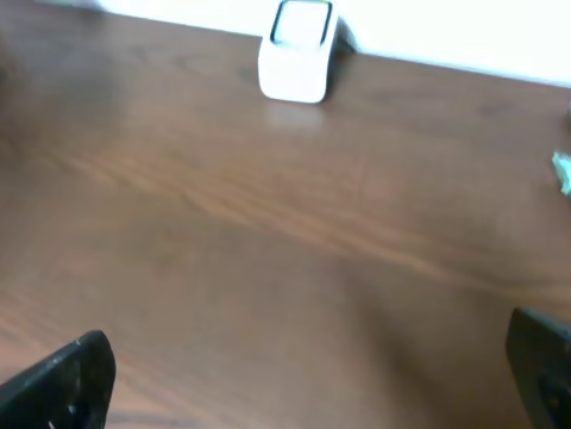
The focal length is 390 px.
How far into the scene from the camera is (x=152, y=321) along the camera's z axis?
1.121ft

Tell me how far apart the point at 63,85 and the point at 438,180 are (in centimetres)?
54.0

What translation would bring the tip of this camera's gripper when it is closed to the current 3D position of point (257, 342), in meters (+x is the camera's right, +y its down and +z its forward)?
(-0.026, 0.072, 0.228)

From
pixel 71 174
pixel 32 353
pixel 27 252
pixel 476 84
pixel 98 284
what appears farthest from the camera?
pixel 476 84

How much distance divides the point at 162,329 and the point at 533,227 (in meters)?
0.364

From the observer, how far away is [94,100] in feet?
1.789

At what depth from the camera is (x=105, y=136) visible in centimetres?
49.7

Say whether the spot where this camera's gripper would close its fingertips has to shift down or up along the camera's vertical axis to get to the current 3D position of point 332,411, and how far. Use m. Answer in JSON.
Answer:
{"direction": "down", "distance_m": 0.113}

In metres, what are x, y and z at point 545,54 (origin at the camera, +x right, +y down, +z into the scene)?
(0.335, -0.206, 0.481)

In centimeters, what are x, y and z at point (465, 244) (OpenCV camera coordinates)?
(17.4, 2.9, 36.5)

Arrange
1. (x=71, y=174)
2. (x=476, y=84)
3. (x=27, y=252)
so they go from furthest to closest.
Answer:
1. (x=476, y=84)
2. (x=71, y=174)
3. (x=27, y=252)

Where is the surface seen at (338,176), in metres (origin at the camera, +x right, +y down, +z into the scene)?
(0.059, -0.042, 0.428)

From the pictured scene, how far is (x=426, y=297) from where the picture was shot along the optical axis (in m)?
0.336

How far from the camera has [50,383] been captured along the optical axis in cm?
7.4

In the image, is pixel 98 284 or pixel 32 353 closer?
pixel 32 353

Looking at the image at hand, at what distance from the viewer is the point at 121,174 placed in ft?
1.486

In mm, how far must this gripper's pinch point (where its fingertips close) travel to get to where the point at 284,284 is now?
260

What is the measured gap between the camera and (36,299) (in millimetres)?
363

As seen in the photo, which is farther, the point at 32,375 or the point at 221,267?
the point at 221,267

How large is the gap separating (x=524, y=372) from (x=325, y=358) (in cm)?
24.1

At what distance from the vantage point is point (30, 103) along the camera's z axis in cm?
55.1

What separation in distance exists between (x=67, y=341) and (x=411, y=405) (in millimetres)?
288

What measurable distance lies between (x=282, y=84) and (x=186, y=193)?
0.634 ft

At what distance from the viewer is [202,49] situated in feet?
1.999

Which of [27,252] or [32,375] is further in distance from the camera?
[27,252]

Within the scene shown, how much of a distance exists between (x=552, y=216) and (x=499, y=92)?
206 mm

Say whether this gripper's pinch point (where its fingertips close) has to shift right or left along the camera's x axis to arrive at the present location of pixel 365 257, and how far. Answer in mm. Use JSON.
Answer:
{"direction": "right", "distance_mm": 74}
